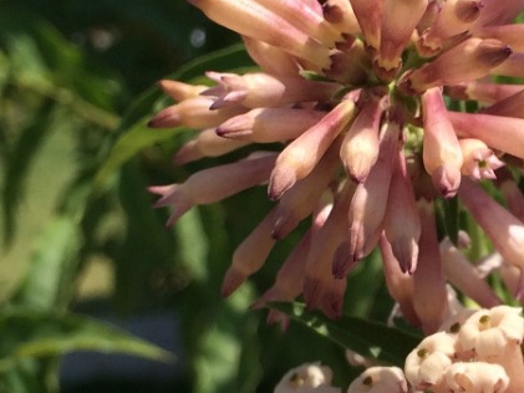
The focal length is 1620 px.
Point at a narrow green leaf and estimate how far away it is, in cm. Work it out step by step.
Pixel: (356, 333)
Opposite edges: (268, 305), (410, 351)
Apparent size = √((410 − 268)² + (351 − 305)²) = 149 px
Physical size ≈ 2.2 cm
Depth = focal length × physical size / apparent size = 1620 × 2.2 / 149 = 23.9 cm
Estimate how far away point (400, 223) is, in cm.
21.9
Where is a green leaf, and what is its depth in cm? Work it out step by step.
Pixel: (145, 107)
Opposite edges: (93, 178), (240, 45)
Apparent size = √((240 − 93)² + (178 − 45)²) = 198 px
Physical size ≈ 3.6 cm
Depth = focal length × physical size / apparent size = 1620 × 3.6 / 198 = 29.5 cm
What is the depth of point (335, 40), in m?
0.235
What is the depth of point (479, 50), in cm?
22.3
